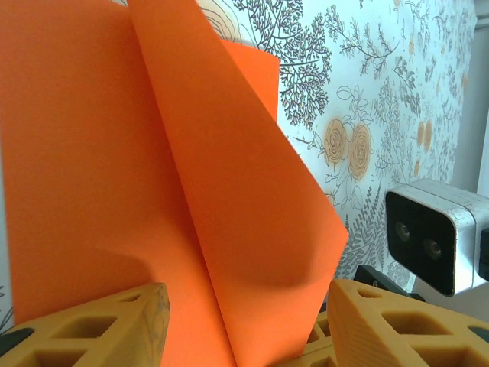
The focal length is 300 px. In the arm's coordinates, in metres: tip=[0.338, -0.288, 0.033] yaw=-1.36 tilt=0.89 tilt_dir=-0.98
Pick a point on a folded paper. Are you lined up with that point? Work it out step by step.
Folded paper: pixel (153, 192)
Spot straight below the gripper: (232, 289)
Error right in the picture ≈ -0.016 m
Error up in the picture ≈ 0.033 m
Picture right, in the arm's axes = (cos(yaw), sin(yaw)) = (cos(-1.36), sin(-1.36)) = (0.209, -0.978)
Picture up, in the arm's axes = (-sin(yaw), cos(yaw)) = (0.978, 0.209)
Move = error right * picture right + error up * picture up = -0.016 * (0.209, -0.978) + 0.033 * (0.978, 0.209) = (0.029, 0.023) m
Goal = tip + move = (0.338, -0.288) + (0.029, 0.023) = (0.367, -0.265) m
Length of the move = sqrt(0.029^2 + 0.023^2) = 0.037 m
Lined up (within 0.02 m)? 0.037 >= 0.02, so no
